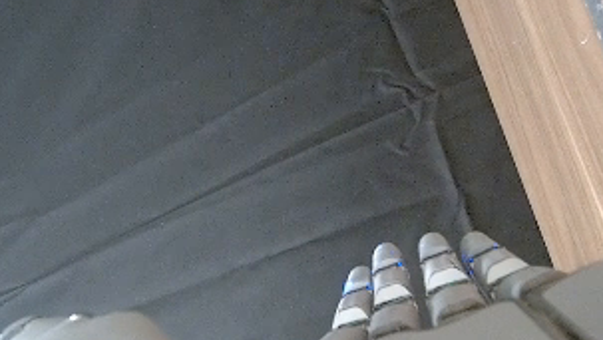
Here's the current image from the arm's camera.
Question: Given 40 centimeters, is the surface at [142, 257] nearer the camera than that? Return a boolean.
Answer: false

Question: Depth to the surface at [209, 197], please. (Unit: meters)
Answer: The surface at [209, 197] sits about 0.593 meters away.

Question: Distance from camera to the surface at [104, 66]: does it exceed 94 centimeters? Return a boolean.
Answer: false

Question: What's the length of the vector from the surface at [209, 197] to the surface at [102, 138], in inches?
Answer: Somewhere around 7.7 inches.

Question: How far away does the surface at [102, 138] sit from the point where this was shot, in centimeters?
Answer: Looks like 66.1 centimeters.

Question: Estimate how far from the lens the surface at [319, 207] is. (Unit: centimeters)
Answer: About 54.7 centimeters.

